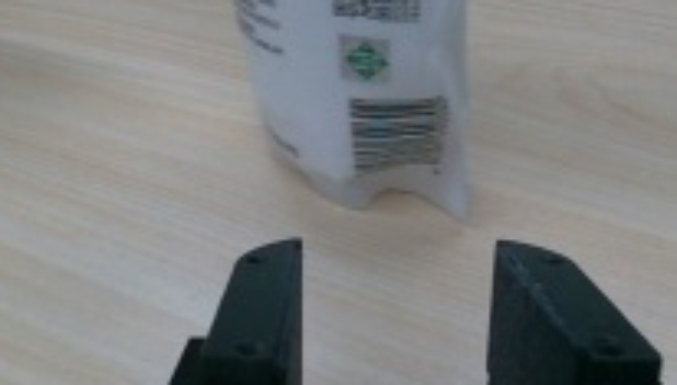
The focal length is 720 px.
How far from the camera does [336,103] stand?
191mm

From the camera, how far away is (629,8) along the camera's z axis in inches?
11.53

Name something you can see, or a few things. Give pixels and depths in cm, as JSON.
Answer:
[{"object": "pouch", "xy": [350, 21], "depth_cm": 17.4}]

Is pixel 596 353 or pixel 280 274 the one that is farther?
pixel 280 274

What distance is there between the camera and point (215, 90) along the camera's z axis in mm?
276

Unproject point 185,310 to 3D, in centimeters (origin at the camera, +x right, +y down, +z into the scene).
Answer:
(-4.3, 3.4, 19.9)

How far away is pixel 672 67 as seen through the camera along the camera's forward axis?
0.262 m

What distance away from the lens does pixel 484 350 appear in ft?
0.594

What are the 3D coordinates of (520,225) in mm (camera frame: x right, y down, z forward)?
(54, 10, 212)

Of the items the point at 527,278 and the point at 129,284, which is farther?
the point at 129,284

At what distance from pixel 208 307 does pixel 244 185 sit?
1.96 inches

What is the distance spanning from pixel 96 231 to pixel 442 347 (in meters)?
0.115

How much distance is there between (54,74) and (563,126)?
0.200 meters

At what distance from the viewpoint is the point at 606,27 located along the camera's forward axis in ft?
0.932

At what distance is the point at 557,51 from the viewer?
275 millimetres

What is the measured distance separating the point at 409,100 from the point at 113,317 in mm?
102

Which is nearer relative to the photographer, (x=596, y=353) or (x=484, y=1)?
(x=596, y=353)

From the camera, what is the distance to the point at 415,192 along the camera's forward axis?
0.220 metres
